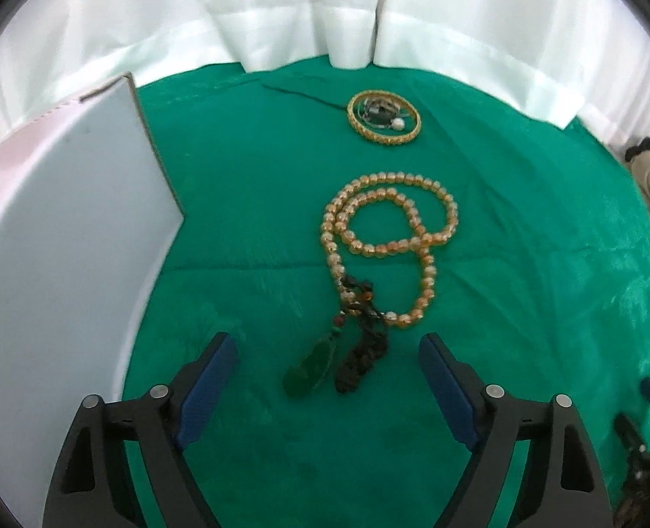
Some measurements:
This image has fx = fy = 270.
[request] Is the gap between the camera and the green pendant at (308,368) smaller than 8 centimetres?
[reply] No.
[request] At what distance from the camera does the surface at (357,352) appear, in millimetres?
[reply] 114 millimetres from the camera.
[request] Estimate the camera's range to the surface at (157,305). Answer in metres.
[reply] About 0.125 metres from the camera.
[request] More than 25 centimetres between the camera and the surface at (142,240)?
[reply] No.
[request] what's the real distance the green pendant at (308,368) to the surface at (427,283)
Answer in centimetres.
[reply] approx 7.6 centimetres
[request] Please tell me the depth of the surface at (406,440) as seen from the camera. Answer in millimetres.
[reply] Its depth is about 100 millimetres.
